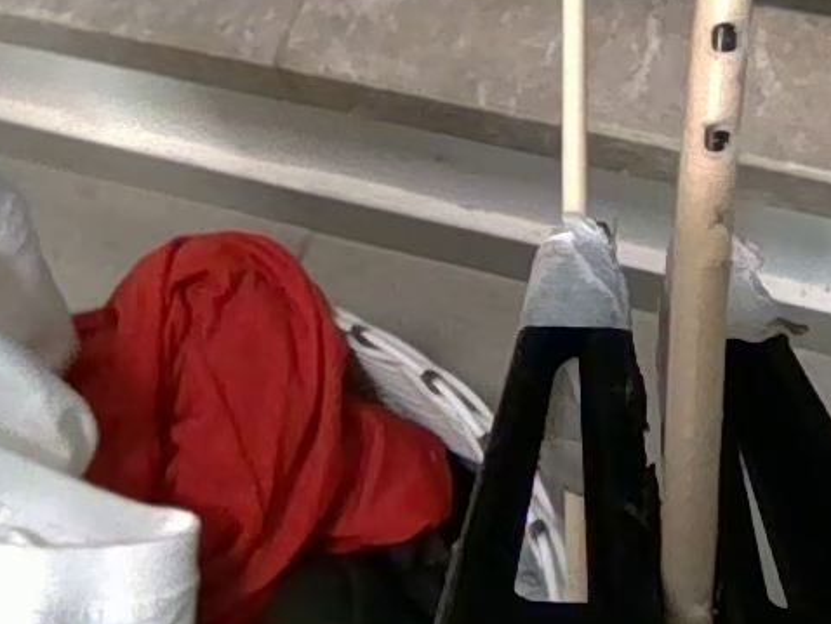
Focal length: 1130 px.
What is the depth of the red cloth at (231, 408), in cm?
45.5
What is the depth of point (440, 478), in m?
0.529
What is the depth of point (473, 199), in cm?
78.6
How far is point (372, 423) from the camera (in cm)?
49.9
